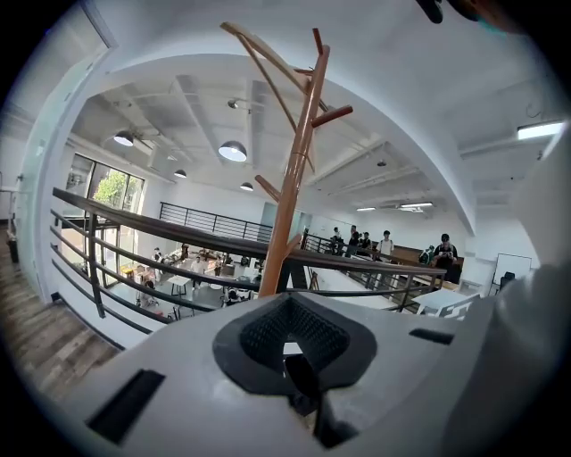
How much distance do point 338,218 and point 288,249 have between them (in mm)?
6885

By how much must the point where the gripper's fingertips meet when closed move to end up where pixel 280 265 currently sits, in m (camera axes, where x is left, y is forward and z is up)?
(0.019, 0.135, -0.018)

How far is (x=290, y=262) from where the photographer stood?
2.194 feet

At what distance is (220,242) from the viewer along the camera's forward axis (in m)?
0.58

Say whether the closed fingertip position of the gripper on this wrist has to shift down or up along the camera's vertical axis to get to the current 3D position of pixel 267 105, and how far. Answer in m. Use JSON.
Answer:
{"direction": "up", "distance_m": 2.755}

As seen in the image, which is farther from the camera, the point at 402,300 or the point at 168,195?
the point at 168,195

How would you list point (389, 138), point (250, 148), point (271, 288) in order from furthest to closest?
point (250, 148) → point (389, 138) → point (271, 288)

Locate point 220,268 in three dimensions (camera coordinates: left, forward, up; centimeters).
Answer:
(296.4, 557.7, -185.4)

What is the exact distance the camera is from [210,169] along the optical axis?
203.32 inches

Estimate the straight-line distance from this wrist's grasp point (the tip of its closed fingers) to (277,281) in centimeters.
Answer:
14.9

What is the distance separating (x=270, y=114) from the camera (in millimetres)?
2776

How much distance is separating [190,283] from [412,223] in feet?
30.34

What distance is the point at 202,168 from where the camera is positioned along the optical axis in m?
5.07

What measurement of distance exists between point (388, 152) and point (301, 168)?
407.2 cm

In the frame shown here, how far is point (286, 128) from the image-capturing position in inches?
128.73

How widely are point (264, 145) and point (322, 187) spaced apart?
10.793 feet

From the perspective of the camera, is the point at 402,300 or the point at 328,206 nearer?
the point at 402,300

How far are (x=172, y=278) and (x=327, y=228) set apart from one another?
23.082ft

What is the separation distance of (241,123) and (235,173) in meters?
2.60

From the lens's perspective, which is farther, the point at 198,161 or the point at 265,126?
the point at 198,161

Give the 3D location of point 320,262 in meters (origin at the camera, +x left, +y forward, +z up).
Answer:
(-0.181, 0.695, -0.191)

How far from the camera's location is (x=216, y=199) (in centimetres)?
547.3

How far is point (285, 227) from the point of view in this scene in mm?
240

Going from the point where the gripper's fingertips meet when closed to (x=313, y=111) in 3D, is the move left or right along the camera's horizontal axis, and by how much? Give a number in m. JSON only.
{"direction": "right", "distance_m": 0.049}

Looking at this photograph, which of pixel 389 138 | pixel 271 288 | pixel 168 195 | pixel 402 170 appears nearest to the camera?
pixel 271 288

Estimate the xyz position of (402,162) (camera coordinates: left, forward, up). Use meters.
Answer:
(-3.226, 2.847, 1.813)

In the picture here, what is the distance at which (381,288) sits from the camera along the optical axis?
277.2 centimetres
